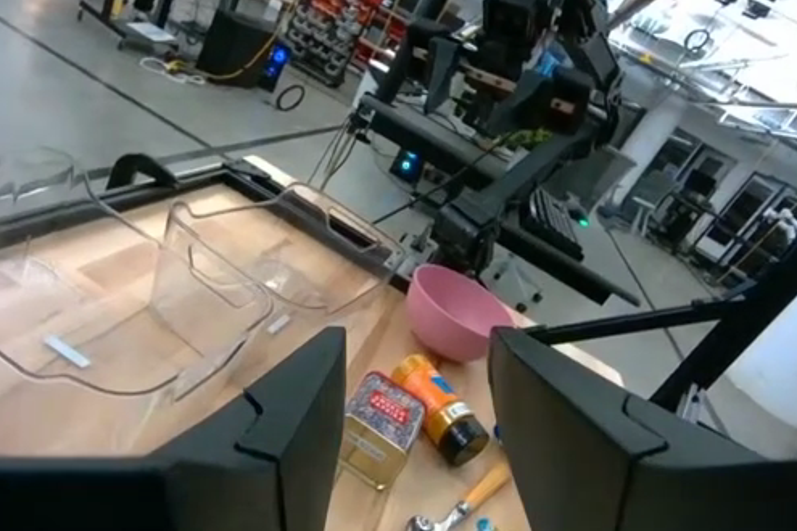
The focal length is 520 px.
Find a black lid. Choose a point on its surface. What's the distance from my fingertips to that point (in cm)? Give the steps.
Where the fingertips would meet: pixel (423, 347), depth: about 11.0 cm
Black lid: pixel (464, 436), depth: about 48.7 cm
Forward = object depth - fingertip depth = 48.7 - 11.0 = 37.7 cm
Right of the fingertips: about 7.4 cm
Down from the fingertips: about 15.0 cm
Distance = sqrt(forward^2 + right^2 + down^2) = sqrt(37.7^2 + 7.4^2 + 15.0^2) = 41.2 cm
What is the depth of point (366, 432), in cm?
41.9
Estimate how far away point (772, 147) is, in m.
4.576
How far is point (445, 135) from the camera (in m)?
1.241
